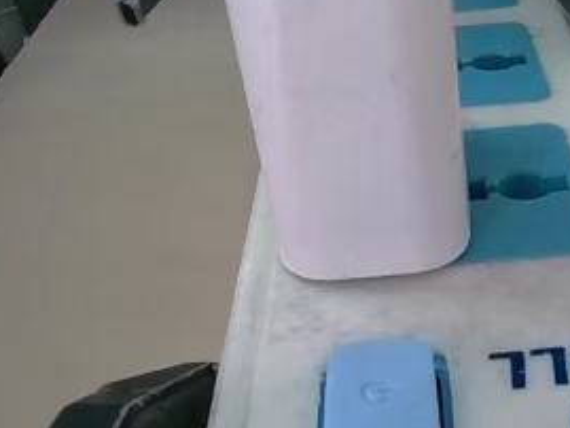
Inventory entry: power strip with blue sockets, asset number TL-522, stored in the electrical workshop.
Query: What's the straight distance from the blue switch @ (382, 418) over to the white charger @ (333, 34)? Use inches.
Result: 1.4
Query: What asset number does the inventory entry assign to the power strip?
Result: The inventory entry assigns the asset number TL-522 to the power strip.
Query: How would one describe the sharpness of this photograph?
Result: The photograph is somewhat soft and lacks fine detail.
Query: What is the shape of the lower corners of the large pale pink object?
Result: Rounded
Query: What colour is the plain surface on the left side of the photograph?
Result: The plain surface on the left side is beige.
